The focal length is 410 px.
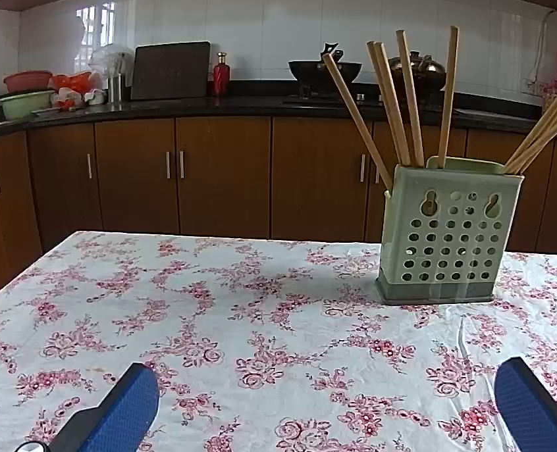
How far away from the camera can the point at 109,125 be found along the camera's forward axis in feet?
5.09

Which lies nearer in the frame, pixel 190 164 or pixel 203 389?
pixel 203 389

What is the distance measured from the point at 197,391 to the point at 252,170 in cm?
133.2

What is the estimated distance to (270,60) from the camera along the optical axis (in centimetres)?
195.4

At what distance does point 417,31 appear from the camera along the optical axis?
72.10 inches

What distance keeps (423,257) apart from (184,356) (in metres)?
0.24

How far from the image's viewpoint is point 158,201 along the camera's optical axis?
1.64m

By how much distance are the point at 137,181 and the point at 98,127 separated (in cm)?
29.3

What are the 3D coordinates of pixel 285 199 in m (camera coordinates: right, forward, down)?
(0.026, 1.592, -0.103)

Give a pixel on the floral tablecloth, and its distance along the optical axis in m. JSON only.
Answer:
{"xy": [263, 413], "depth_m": 0.257}

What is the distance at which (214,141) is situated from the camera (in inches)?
60.58

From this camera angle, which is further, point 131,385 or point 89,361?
point 89,361

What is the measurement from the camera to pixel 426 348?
12.71 inches

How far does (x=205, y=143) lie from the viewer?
1544 mm

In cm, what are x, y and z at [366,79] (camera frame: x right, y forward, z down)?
(42.4, 191.4, -74.2)

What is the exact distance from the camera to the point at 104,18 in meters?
1.95

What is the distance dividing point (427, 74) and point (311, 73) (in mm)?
488

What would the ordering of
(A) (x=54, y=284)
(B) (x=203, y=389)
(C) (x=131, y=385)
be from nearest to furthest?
(C) (x=131, y=385), (B) (x=203, y=389), (A) (x=54, y=284)

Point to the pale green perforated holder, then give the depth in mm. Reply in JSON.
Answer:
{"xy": [439, 232], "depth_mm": 368}

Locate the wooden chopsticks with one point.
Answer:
[412, 103]
